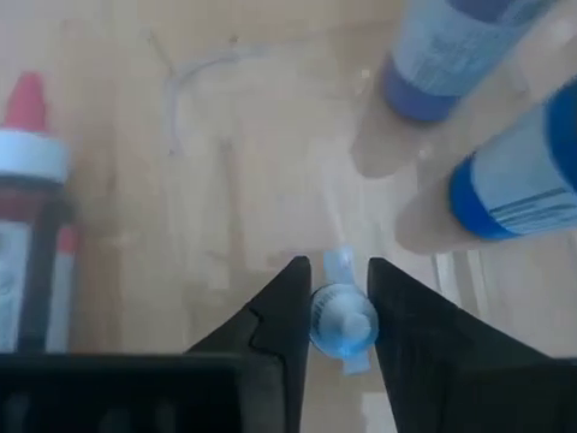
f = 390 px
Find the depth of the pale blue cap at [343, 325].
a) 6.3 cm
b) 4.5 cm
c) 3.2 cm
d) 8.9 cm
d
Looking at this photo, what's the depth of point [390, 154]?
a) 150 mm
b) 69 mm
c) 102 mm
a
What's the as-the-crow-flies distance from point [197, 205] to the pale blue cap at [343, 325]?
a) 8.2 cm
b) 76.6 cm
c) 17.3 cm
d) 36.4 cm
a
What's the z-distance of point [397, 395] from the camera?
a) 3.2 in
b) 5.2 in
a
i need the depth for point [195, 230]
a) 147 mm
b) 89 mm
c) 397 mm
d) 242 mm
a
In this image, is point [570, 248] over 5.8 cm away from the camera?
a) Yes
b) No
a
